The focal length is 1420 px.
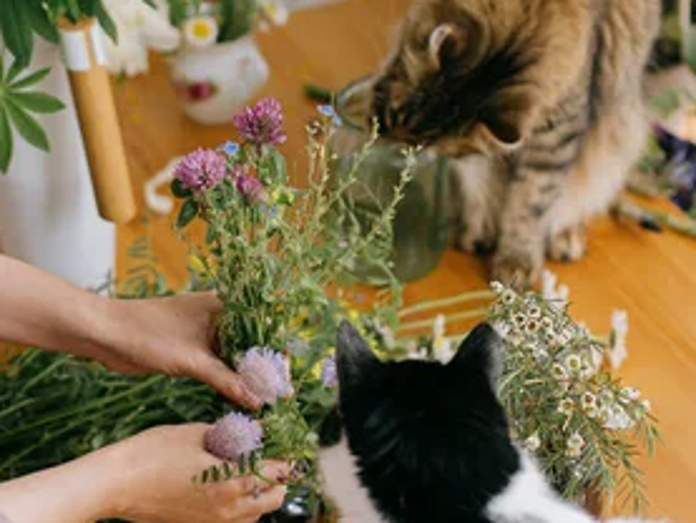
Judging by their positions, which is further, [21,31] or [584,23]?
[584,23]

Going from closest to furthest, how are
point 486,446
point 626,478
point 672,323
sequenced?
point 486,446 < point 626,478 < point 672,323

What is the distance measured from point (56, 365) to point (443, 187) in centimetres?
46

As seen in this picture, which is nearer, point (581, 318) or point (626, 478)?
point (626, 478)

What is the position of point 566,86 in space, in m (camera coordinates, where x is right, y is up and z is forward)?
(0.22, 0.18, 1.48)

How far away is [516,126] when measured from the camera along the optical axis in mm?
1431

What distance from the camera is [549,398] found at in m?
1.01

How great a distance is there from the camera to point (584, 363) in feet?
3.31

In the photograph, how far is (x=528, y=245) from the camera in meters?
1.48

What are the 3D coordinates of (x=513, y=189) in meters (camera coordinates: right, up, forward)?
(0.17, 0.07, 1.49)

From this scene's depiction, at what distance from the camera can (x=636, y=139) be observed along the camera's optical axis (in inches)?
62.4

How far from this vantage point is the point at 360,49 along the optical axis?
1.81 m

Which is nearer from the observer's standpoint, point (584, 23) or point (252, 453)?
point (252, 453)

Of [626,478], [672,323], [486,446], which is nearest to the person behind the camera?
[486,446]

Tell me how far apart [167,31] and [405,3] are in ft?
1.22

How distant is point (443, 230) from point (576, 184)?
15 cm

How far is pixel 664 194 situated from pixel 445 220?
28 centimetres

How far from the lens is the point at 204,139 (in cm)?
167

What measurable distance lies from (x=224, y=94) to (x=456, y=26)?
0.31 m

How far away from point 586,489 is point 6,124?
595 millimetres

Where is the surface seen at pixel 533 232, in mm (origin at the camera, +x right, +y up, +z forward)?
(193, 29, 1488)

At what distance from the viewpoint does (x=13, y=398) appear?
4.12 feet

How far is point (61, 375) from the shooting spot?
4.07 feet
